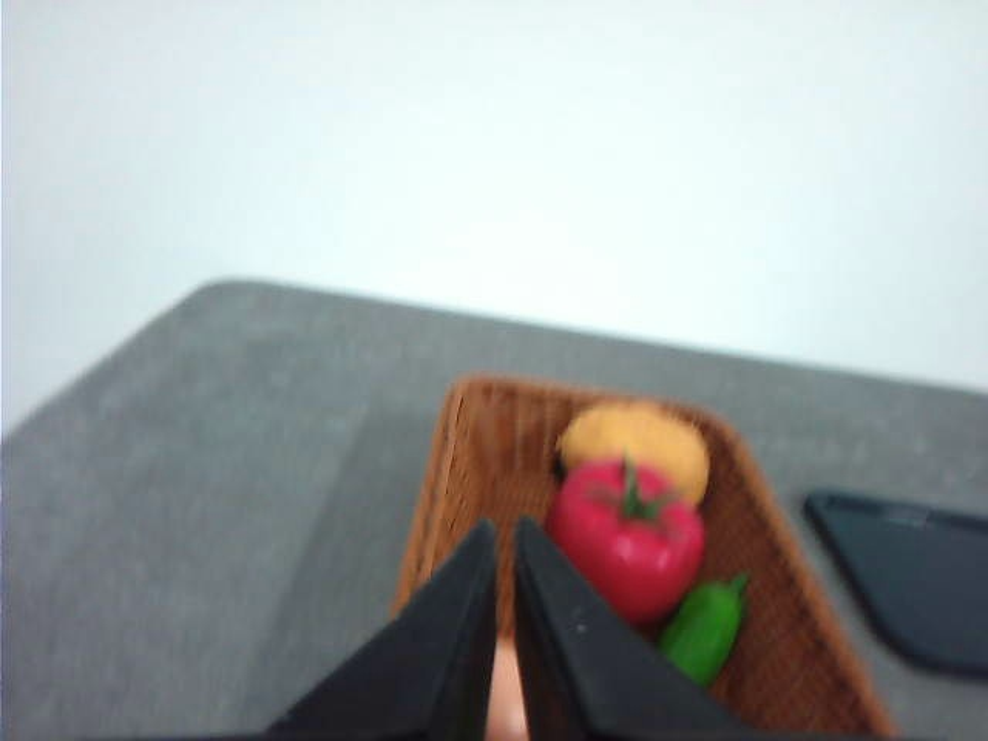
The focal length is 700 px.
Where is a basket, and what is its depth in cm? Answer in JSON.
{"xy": [794, 675], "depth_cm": 30.9}
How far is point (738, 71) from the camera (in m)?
0.669
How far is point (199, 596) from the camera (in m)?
0.348
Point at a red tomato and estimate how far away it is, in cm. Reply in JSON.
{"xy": [629, 536], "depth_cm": 32.7}
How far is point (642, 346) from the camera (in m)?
0.767
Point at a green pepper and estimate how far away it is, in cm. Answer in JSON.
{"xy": [698, 639], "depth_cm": 32.1}
